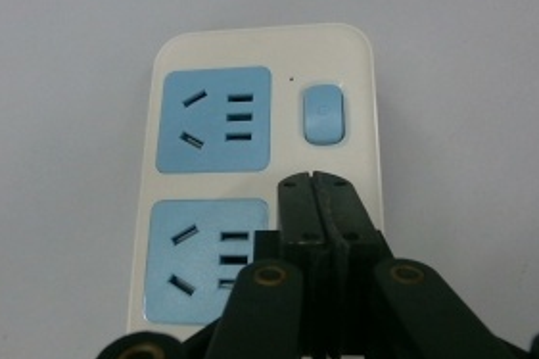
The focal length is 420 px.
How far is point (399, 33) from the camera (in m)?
0.162
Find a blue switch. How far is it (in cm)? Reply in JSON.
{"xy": [323, 116], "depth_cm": 12.1}
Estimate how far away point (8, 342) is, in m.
0.145
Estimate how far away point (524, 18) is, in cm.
15.8
